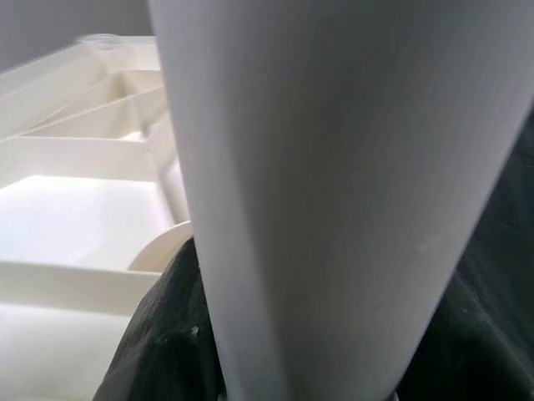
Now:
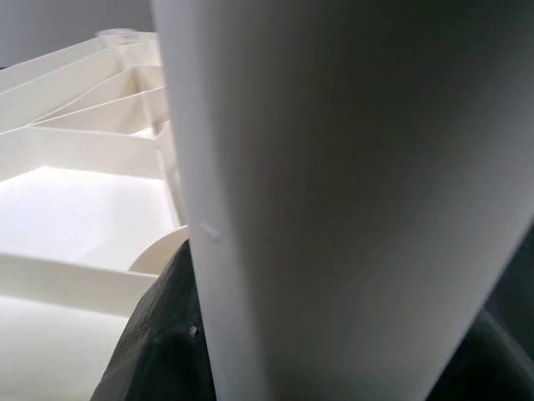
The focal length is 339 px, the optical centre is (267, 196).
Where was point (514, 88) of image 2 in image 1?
out of view
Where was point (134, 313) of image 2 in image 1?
on the gripper
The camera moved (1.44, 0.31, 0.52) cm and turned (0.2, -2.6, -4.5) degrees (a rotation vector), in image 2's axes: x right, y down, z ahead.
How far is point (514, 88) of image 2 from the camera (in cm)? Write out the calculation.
Same point in image 1: out of view, so can't triangulate
Estimated depth ≈ 4.5 cm
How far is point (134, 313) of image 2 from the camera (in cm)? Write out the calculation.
Same point in image 1: it moves with the camera, so can't triangulate
Estimated depth ≈ 6.6 cm
